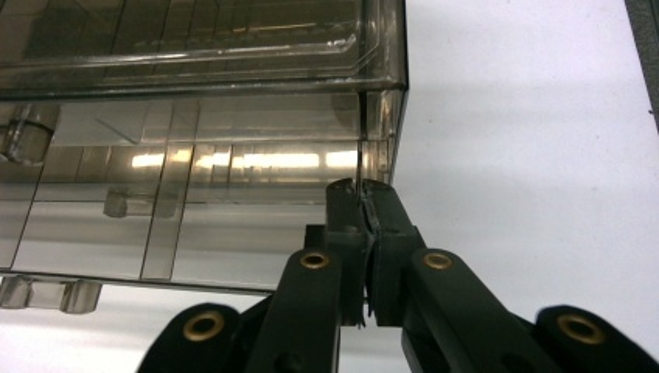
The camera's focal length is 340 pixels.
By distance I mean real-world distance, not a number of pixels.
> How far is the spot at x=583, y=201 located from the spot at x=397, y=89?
14.0 cm
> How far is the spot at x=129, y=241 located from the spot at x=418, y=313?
16.2 cm
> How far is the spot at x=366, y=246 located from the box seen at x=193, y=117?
4.8 cm
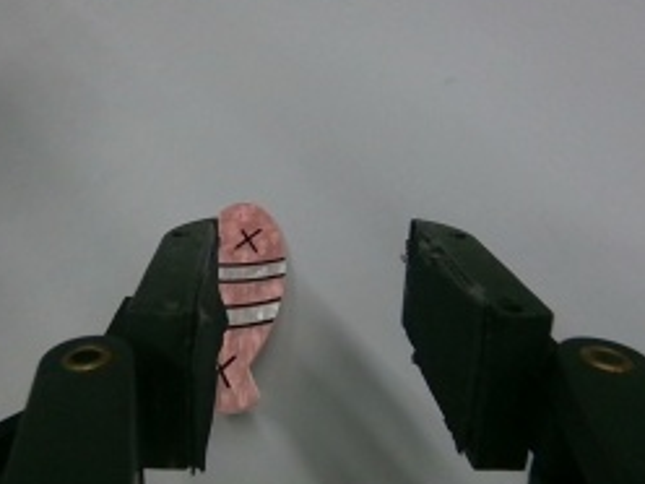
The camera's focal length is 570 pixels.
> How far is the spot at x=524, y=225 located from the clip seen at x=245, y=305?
7.0 cm
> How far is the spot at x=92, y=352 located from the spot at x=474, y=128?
12.2 cm
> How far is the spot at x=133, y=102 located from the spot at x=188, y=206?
4.5 cm
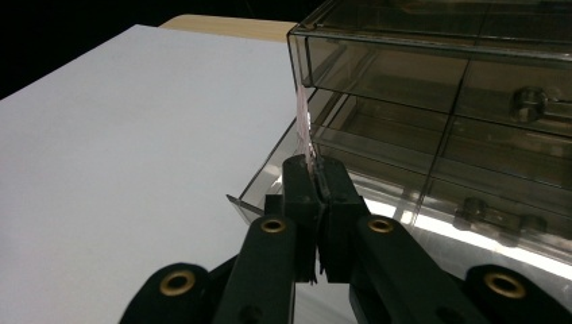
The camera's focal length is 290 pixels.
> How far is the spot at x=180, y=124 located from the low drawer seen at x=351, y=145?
18.0 cm
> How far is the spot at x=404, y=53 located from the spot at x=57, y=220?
26.8 cm
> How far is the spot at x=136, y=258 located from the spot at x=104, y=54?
37.8 cm
